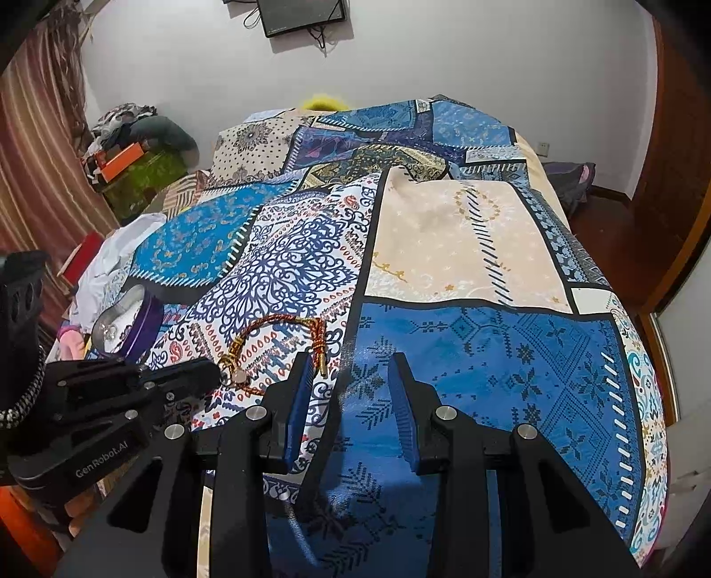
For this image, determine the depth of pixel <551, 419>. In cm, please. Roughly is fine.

Approximately 11cm.

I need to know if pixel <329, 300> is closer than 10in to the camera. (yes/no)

Yes.

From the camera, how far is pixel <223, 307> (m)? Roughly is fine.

Approximately 0.19m.

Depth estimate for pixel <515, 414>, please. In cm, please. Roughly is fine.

Approximately 11cm.

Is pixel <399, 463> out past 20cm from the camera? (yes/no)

No.

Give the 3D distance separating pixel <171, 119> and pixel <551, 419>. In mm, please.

Approximately 2054mm.

